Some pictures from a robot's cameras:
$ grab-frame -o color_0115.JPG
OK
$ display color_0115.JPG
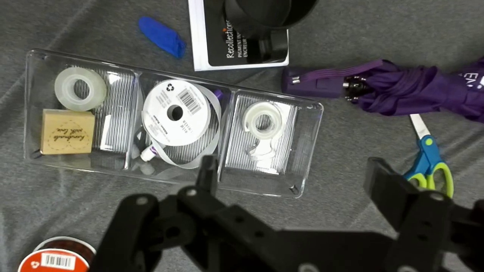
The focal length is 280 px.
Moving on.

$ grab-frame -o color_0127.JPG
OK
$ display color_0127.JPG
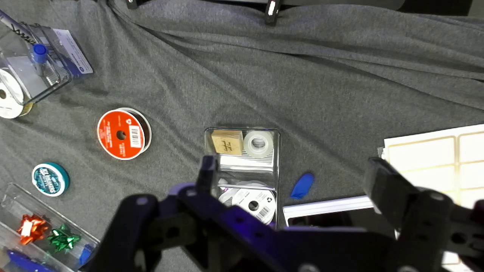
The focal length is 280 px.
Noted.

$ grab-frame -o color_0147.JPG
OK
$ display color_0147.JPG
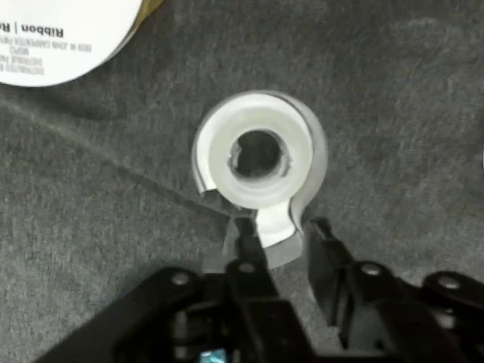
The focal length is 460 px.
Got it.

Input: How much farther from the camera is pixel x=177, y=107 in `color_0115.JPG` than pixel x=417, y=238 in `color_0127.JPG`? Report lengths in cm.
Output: 26.4 centimeters
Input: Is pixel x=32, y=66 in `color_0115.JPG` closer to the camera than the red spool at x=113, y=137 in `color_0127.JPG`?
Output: yes
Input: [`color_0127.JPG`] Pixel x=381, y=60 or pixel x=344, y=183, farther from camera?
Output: pixel x=344, y=183
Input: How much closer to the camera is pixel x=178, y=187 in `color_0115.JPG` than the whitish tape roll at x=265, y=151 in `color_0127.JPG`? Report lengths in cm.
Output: 10.8 centimeters
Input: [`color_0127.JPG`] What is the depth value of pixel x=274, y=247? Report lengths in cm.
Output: 7.6 centimeters
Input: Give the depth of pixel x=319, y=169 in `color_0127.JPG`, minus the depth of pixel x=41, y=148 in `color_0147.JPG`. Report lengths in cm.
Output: 29.8 centimeters
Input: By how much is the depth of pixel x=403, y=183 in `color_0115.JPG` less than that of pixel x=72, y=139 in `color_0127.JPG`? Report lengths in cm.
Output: 46.1 centimeters
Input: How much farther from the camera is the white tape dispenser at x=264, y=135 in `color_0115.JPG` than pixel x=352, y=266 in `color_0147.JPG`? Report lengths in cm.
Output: 23.9 centimeters
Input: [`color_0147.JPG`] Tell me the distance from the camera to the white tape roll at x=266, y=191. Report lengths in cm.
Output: 21.3 centimeters
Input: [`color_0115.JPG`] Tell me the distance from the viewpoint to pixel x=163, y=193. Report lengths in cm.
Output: 40.0 centimeters
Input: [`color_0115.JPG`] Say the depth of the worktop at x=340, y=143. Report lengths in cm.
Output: 41.5 centimeters
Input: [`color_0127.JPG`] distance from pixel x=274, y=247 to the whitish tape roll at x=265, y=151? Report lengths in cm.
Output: 43.1 centimeters
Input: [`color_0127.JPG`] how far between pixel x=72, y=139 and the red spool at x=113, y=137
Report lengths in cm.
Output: 12.1 centimeters
